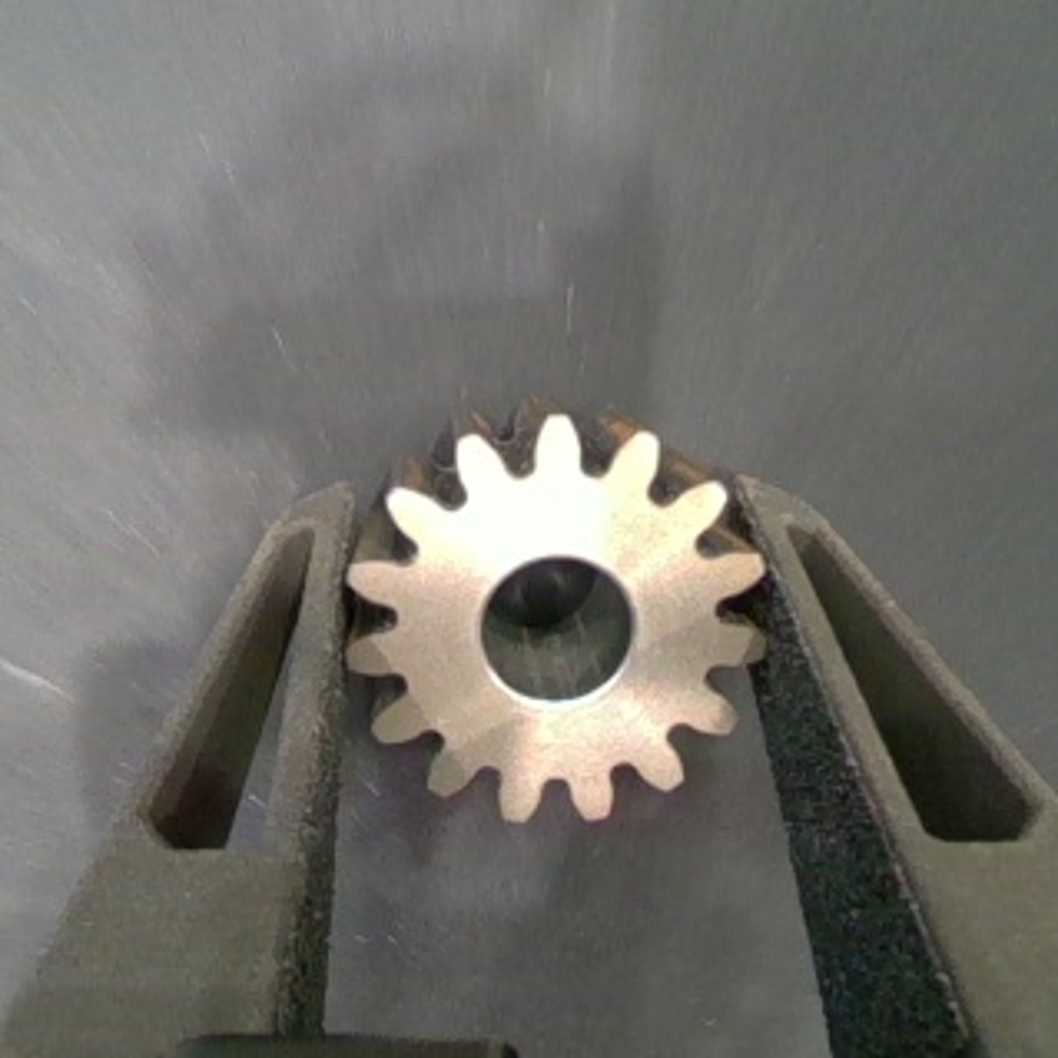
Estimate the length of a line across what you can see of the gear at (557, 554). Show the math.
Actual size: about 3.8 cm
Opposite edges: (557, 416), (557, 777)
Size in pixels = 777 - 416 = 361 px
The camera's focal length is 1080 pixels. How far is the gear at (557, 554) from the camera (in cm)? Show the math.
Distance from the camera = focal length * actual size / size in pixels = 1080 * 3.8 / 361 = 11.4 cm
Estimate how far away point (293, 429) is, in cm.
13.1
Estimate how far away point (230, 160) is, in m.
0.123
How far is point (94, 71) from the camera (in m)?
0.121
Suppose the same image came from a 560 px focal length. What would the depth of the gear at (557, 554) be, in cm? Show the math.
Distance from the camera = focal length * actual size / size in pixels = 560 * 3.8 / 361 = 5.9 cm
